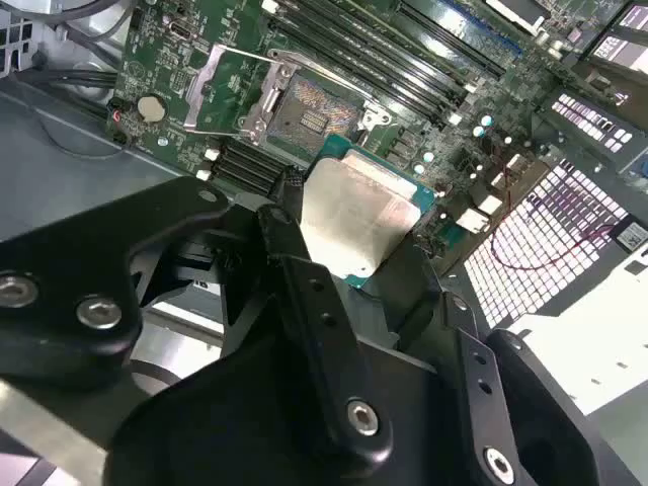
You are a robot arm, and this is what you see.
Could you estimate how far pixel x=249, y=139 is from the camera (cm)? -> approx. 32.0 cm
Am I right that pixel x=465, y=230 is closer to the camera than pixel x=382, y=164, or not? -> no
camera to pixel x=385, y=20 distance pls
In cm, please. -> approx. 26.9 cm
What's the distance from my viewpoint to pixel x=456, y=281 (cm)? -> approx. 33.8 cm
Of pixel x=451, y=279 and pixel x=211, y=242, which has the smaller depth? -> pixel x=211, y=242
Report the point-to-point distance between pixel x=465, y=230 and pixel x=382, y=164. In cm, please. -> approx. 23.6 cm
